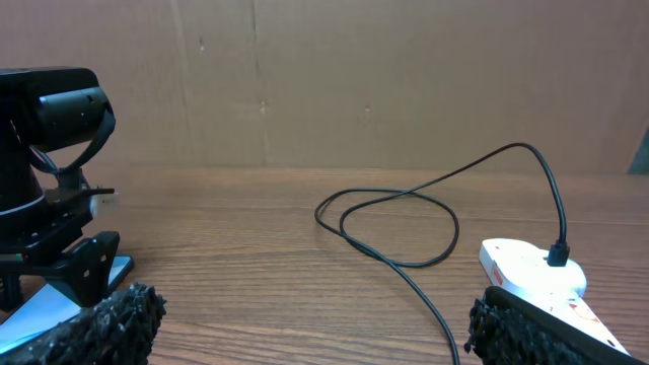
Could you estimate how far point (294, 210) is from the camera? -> 0.49 metres
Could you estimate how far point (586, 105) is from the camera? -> 0.54 metres
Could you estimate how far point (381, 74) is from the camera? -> 0.56 metres
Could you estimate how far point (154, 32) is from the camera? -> 0.56 metres
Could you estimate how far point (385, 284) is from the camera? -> 0.35 metres
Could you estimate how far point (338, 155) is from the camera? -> 0.63 metres
